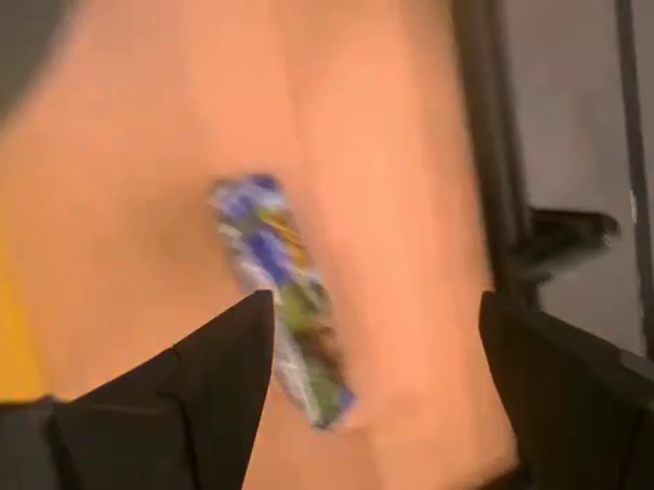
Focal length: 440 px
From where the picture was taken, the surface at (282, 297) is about 0.21 meters away.
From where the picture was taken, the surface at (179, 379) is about 0.06 meters away.
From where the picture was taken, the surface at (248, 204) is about 0.21 meters away.
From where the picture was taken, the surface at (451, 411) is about 0.28 meters away.
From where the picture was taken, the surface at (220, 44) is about 0.21 meters away.
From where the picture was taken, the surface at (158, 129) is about 0.20 meters away.
